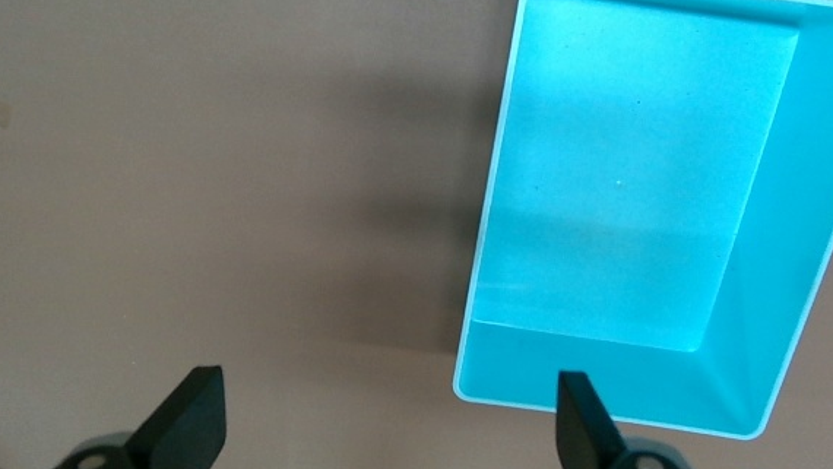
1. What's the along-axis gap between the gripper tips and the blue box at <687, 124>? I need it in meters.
About 0.301 meters, forward only.
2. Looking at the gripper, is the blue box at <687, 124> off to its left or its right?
Right for the blue box at <687, 124>.
